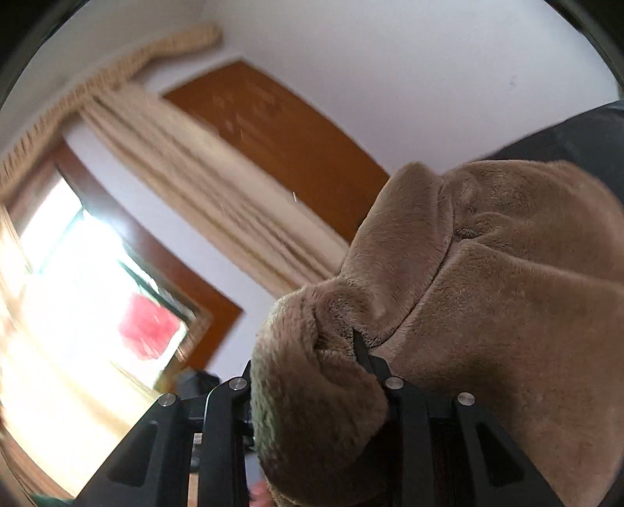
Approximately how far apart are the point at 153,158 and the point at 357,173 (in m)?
1.391

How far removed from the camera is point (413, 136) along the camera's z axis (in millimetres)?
1440

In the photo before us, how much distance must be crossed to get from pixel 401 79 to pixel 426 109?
0.268 metres

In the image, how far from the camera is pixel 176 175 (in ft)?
3.014

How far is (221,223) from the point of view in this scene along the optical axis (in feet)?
3.317

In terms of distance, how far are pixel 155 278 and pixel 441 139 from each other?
77.36 inches

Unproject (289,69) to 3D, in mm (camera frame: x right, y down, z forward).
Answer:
(-198, -1622, 1377)

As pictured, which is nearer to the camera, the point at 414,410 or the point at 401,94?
the point at 414,410

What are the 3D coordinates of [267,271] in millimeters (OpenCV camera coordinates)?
(-220, -14, 1093)

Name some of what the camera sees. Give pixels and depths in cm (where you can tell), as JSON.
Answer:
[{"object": "fleece garment", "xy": [488, 293]}, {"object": "bright window", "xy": [78, 273]}, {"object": "orange wooden panel", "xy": [293, 129], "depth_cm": 147.7}]

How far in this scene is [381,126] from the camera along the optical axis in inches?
59.52

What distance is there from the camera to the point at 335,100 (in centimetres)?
149.3

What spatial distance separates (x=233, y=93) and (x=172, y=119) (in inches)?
26.04

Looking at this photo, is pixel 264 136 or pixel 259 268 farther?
pixel 264 136

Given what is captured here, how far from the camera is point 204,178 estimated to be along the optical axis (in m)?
0.975

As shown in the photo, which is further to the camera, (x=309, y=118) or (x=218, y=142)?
(x=309, y=118)

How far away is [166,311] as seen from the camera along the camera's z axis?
1.012 m

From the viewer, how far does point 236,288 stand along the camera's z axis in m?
1.133
